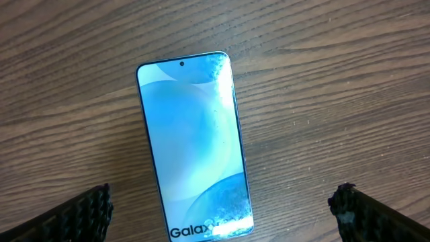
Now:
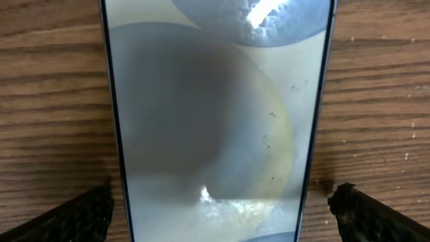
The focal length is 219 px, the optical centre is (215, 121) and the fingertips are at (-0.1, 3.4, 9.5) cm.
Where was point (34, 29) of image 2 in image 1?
[107, 92]
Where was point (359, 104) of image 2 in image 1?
[259, 100]
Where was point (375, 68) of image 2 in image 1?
[262, 83]
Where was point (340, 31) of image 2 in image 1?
[239, 70]
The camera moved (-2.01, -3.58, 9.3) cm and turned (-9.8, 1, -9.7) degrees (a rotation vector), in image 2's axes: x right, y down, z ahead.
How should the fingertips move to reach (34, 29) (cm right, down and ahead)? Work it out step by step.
Same point in image 1: (107, 92)
Lens distortion: small
With the camera's turn undone = (107, 92) rotated by (9.8, -1, 9.7) degrees = (107, 33)
Disparity in x = 107 − 34 = 73 px
Pixels from centre = 107 − 215 = -108 px
Depth = (focal length × move right − pixels from centre × move ahead) ÷ disparity = (219 × (-2.01) − (-108) × 9.3) ÷ 73 = (-440.19 − (-1004.4)) ÷ 73 = 564.21 ÷ 73 = 7.7 cm
Right of the camera = (x − centre x) × depth ÷ focal length = (34 − 215) × 7.7 ÷ 219 = -6.4 cm
Down from the camera = (y − centre y) × depth ÷ focal length = (29 − 121) × 7.7 ÷ 219 = -3.2 cm
From the fingertips = (right, down, depth) − fingertips = (-6.4, -3.2, 7.7) − (-0.1, 3.4, 9.5) = (-6.3, -6.6, -1.8) cm
If I closed now, would that point be between the fingertips? no
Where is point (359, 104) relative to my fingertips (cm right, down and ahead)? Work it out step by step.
Same point in image 1: (259, 100)
Lens distortion: small
With the camera's turn undone = (259, 100) rotated by (9.8, -1, 9.7) degrees = (262, 69)
Disparity in x = 262 − 359 = -97 px
Pixels from centre = 262 − 215 = 47 px
Depth = (focal length × move right − pixels from centre × move ahead) ÷ disparity = (219 × (-2.01) − 47 × 9.3) ÷ (-97) = (-440.19 − 437.1) ÷ (-97) = -877.29 ÷ (-97) = 9.0 cm
Right of the camera = (x − centre x) × depth ÷ focal length = (359 − 215) × 9.0 ÷ 219 = 5.9 cm
Down from the camera = (y − centre y) × depth ÷ focal length = (104 − 121) × 9.0 ÷ 219 = -0.7 cm
From the fingertips = (right, down, depth) − fingertips = (5.9, -0.7, 9.0) − (-0.1, 3.4, 9.5) = (6.0, -4.1, -0.5) cm
If I closed now, would that point be between the fingertips? no
